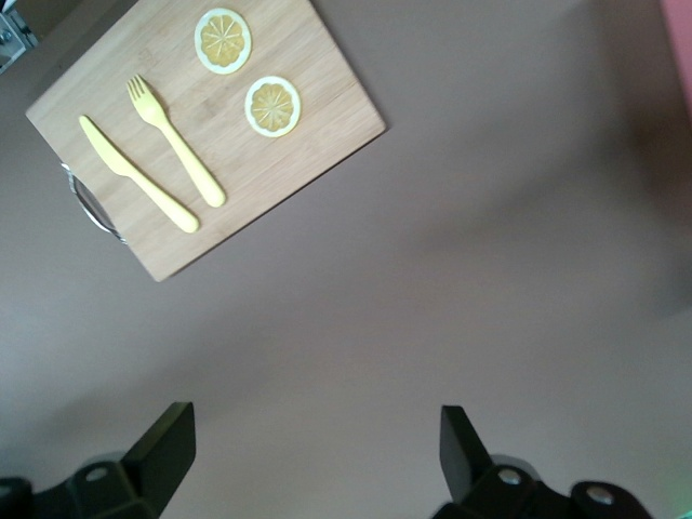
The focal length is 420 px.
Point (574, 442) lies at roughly 20.5 inches from the camera.
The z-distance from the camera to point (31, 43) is 17.8 inches.
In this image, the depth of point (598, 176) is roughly 16.6 inches.
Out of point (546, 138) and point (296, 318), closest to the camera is point (546, 138).
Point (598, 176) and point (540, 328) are 6.9 inches apart.
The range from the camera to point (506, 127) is 16.5 inches.
